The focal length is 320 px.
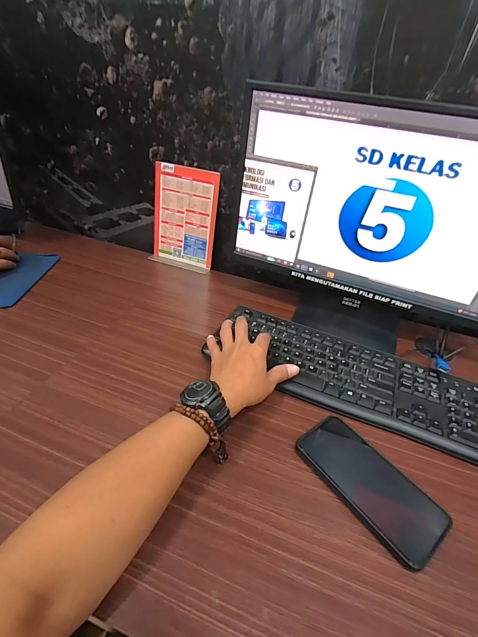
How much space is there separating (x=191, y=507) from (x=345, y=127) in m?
0.53

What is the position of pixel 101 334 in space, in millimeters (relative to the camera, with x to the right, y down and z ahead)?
(-229, 26, 535)

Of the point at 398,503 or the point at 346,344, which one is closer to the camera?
the point at 398,503

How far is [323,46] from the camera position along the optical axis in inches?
20.05

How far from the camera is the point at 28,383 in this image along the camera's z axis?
0.44 meters

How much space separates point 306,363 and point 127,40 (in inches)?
26.55

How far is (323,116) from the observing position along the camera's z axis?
47.1 cm

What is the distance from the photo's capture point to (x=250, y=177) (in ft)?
1.81

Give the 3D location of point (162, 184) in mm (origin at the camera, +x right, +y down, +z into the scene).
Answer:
(-170, -298, 718)

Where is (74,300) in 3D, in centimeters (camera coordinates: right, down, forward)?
(-31.2, -3.4, 61.1)

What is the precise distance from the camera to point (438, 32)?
459mm

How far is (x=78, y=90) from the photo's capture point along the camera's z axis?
0.68 m

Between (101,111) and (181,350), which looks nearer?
(181,350)

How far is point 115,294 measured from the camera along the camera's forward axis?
2.095 feet

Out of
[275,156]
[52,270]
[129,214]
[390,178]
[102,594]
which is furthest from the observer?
[129,214]

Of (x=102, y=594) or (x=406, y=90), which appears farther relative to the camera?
(x=406, y=90)

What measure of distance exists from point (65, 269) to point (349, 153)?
1.976 ft

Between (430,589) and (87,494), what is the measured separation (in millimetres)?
320

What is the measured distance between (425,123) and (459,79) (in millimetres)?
133

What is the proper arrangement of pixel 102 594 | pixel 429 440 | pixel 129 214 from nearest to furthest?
1. pixel 102 594
2. pixel 429 440
3. pixel 129 214

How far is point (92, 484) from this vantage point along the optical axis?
0.27m

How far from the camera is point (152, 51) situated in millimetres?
595

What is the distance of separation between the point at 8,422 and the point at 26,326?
18.8cm
